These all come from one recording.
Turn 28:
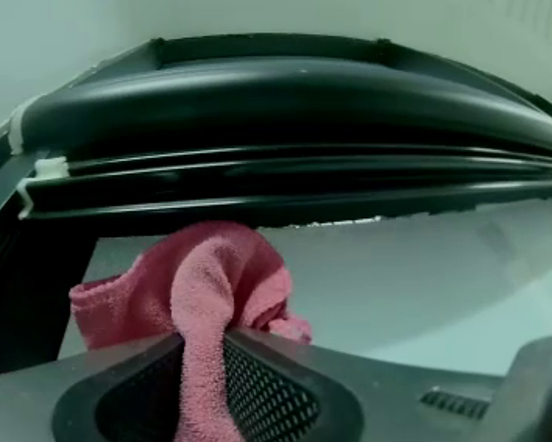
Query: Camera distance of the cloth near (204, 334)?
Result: 0.092 m
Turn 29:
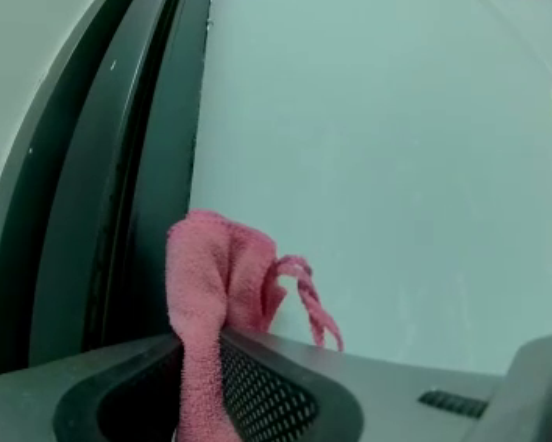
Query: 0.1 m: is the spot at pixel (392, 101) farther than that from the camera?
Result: yep
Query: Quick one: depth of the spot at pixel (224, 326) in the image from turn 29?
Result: 0.101 m
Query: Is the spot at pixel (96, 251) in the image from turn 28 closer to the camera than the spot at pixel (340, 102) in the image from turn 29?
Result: yep
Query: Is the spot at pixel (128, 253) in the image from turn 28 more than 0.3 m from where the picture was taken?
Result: nope
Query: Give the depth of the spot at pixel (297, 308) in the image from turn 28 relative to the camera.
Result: 0.150 m
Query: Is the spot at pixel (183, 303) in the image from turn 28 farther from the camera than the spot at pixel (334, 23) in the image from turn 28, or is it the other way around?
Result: the spot at pixel (334, 23) in the image from turn 28
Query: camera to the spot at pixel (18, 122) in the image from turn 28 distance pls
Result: 0.077 m
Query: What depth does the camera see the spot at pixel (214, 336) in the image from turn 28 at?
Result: 0.093 m
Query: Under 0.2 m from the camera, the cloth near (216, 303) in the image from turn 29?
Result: yep
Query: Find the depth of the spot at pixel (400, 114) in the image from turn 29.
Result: 0.172 m
